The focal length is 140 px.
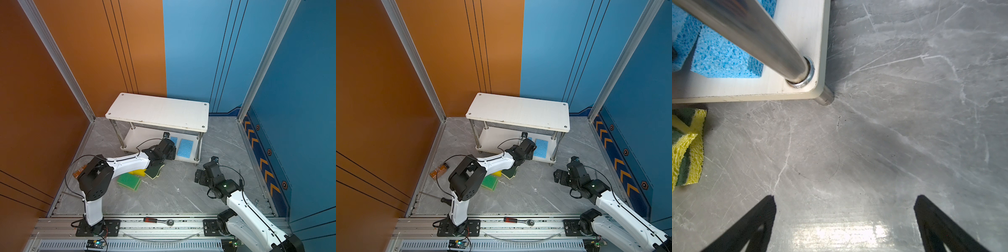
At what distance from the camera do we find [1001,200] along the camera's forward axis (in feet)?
0.426

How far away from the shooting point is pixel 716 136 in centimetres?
24.4

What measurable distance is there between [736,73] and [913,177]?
21.2 centimetres

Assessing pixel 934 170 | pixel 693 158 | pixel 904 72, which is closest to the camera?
pixel 934 170

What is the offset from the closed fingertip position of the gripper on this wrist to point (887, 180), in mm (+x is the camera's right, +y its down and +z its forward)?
(51, 10, 65)

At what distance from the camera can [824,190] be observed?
18.0cm

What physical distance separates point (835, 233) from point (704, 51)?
235 millimetres

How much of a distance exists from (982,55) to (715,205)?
39.9cm

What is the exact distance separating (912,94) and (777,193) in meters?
0.213

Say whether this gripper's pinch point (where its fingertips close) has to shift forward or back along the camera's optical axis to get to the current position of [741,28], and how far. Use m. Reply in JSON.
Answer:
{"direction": "back", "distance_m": 0.019}

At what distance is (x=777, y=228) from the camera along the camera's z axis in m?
0.191

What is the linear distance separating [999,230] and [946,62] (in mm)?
167

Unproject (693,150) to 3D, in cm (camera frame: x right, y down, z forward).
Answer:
(-22.7, 3.6, 23.3)

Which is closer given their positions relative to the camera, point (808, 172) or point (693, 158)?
point (808, 172)

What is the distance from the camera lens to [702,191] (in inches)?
9.26

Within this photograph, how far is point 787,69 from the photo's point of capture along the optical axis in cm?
11.3

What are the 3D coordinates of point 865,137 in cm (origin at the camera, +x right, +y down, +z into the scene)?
(3.2, 1.3, 17.4)

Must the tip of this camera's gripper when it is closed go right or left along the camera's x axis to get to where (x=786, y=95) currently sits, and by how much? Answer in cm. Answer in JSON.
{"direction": "left", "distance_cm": 5.5}

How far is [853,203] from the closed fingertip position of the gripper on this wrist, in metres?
0.083

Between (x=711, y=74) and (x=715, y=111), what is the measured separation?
12.2cm

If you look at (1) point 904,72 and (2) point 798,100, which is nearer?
(1) point 904,72

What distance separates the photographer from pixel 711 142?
245 millimetres

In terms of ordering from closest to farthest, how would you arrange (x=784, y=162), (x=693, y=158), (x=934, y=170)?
(x=934, y=170), (x=784, y=162), (x=693, y=158)

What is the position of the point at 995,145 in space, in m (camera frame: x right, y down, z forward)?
(0.158, 0.018, 0.136)

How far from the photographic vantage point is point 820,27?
135mm

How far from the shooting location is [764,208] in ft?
0.281
